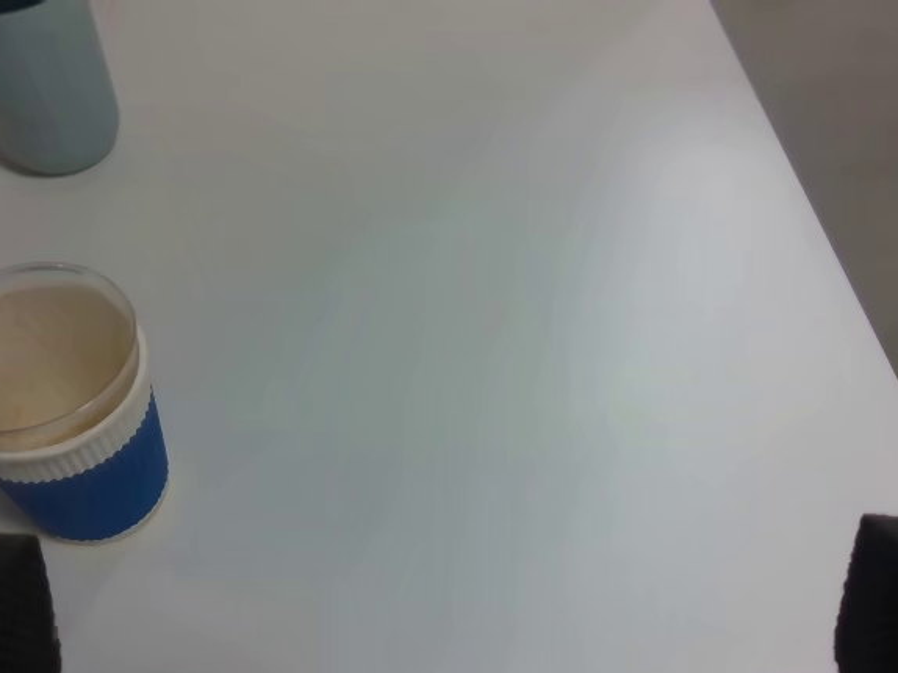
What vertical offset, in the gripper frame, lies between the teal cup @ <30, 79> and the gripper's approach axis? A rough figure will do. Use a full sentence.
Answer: Relative to where the jaws point in the wrist view, the teal cup @ <30, 79> is 28mm up.
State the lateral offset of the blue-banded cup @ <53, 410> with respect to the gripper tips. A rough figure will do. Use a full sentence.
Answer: The side offset from the fingertips to the blue-banded cup @ <53, 410> works out to 120mm left.
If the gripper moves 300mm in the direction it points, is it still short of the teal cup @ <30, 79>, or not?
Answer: yes
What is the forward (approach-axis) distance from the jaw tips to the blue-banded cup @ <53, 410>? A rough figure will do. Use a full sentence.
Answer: Projected onto the approach axis, the distance from the fingertips to the blue-banded cup @ <53, 410> comes to 192mm.
